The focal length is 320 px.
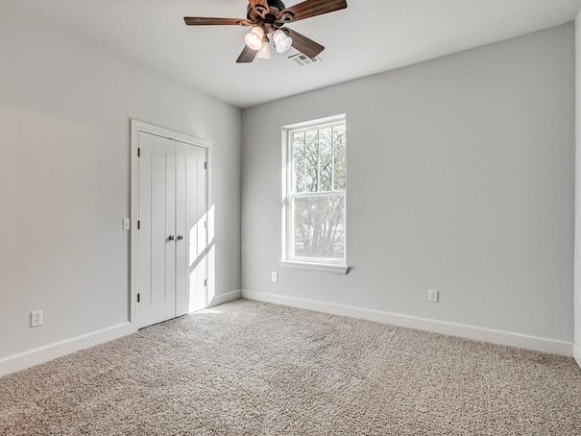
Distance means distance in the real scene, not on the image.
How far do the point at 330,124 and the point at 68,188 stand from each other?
2.87 meters

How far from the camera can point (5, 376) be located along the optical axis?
227 centimetres

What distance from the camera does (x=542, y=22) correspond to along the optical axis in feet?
8.54

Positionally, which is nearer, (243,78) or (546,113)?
(546,113)

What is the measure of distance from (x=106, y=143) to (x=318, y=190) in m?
2.37

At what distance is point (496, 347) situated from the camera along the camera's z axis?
9.29 feet

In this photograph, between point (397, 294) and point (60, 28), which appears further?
point (397, 294)

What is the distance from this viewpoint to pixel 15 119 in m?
2.38

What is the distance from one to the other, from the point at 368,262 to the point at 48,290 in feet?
9.82

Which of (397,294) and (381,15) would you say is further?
(397,294)

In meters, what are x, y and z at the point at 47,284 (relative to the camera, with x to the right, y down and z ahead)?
(-1.95, 0.53, 2.55)

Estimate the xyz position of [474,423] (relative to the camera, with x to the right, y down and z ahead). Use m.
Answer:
(1.01, 1.13, 1.78)

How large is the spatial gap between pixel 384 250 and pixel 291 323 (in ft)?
4.19

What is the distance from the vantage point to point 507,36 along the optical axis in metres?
2.80

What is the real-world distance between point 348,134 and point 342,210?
894 millimetres

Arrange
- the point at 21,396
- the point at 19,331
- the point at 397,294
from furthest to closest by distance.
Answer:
the point at 397,294
the point at 19,331
the point at 21,396

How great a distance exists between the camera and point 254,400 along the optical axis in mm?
1994

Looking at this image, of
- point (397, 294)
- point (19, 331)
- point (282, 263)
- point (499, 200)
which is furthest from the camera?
point (282, 263)

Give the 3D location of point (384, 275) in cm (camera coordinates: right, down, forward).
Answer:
(102, 62, 349)

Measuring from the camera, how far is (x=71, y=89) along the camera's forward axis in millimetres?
2719

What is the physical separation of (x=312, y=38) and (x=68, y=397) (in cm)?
325

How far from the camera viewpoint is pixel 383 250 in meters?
3.50

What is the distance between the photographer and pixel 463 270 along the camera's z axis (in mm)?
3067
